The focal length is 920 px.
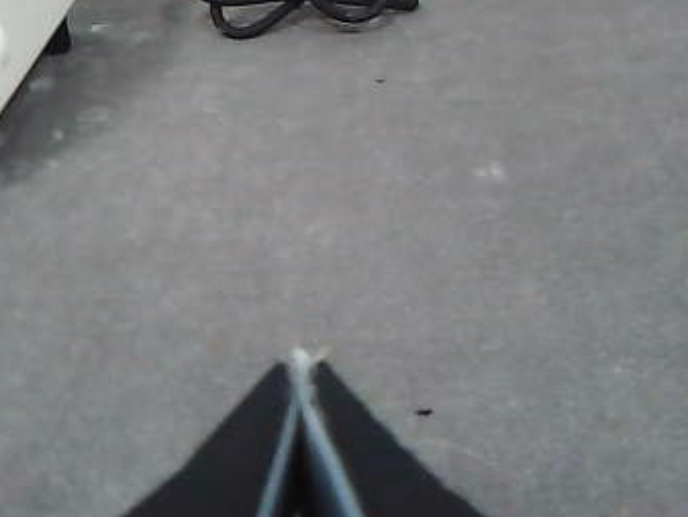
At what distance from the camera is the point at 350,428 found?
0.351 ft

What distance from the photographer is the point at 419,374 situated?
0.310 m

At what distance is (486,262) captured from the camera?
36.0 centimetres

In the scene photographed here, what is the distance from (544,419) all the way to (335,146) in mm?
189

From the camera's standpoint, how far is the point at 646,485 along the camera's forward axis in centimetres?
27.4

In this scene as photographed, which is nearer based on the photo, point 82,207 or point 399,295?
point 399,295

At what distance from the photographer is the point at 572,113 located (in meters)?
0.460

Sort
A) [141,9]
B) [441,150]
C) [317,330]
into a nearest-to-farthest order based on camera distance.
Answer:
[317,330] → [441,150] → [141,9]

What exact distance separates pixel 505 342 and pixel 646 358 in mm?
46

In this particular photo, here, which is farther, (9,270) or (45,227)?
(45,227)

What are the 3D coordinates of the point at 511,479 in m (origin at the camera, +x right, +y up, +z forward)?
(0.049, -0.064, 0.276)

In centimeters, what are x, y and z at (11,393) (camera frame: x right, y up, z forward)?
(-11.0, -4.4, 30.3)

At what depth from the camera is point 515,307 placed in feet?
1.113

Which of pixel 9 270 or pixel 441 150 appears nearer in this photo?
pixel 9 270

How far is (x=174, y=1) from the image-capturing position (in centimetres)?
59.4

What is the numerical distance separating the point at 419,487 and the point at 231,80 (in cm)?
42.7

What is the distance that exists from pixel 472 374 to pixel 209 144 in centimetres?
19.2

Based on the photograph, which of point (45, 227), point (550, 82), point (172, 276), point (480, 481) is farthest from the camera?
point (550, 82)

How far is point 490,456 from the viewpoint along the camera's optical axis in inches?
11.12

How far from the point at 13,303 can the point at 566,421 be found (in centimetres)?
20.1

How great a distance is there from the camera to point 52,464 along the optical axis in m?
0.279

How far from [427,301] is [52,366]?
135 millimetres

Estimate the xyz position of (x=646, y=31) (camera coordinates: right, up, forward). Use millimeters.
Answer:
(176, 133, 540)
